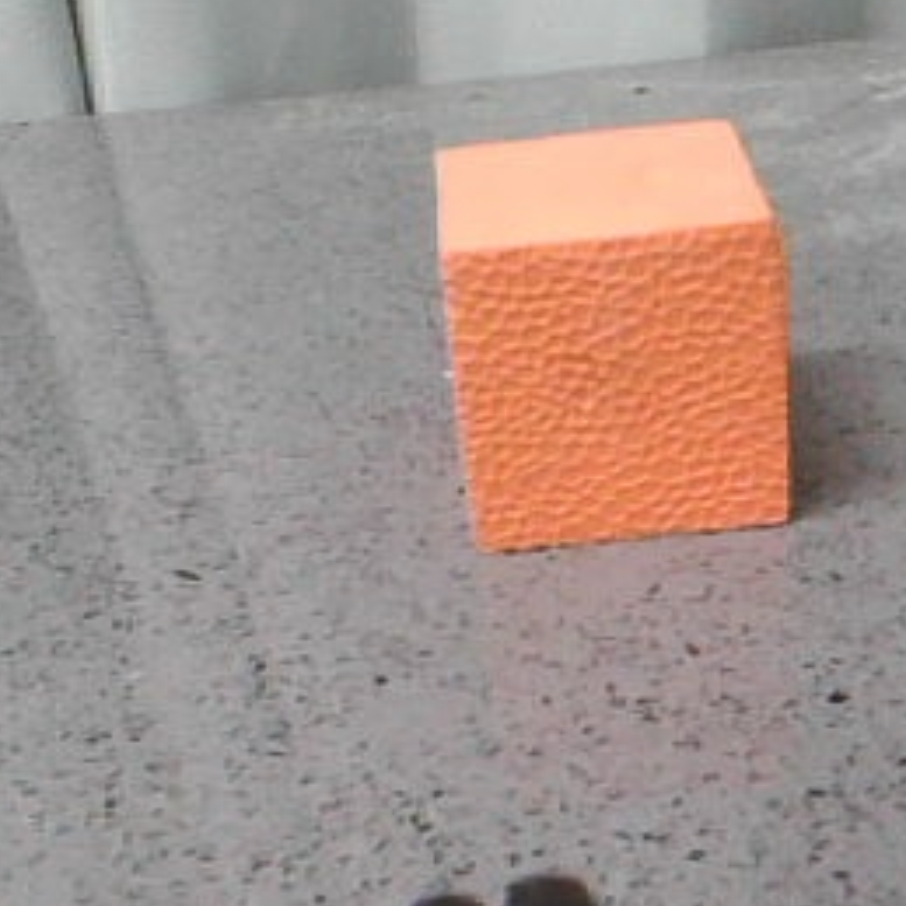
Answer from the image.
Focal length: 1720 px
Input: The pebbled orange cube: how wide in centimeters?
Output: About 5.9cm across.
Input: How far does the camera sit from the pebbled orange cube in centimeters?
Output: About 29.9cm from the camera.
